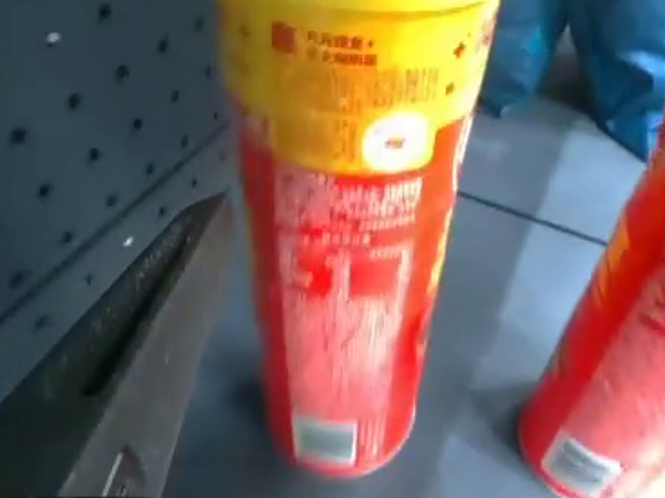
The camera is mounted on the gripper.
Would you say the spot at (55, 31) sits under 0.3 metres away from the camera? yes
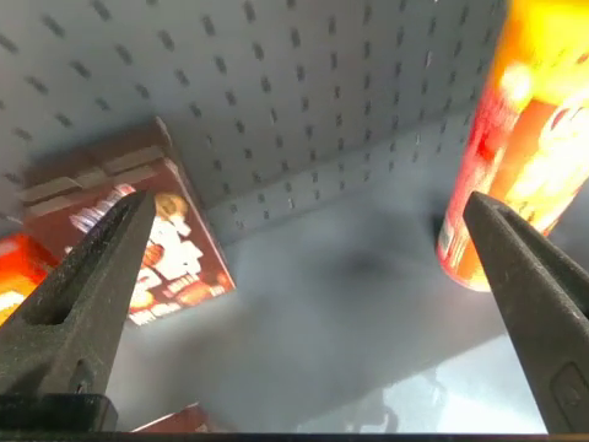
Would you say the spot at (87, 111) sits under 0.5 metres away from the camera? yes
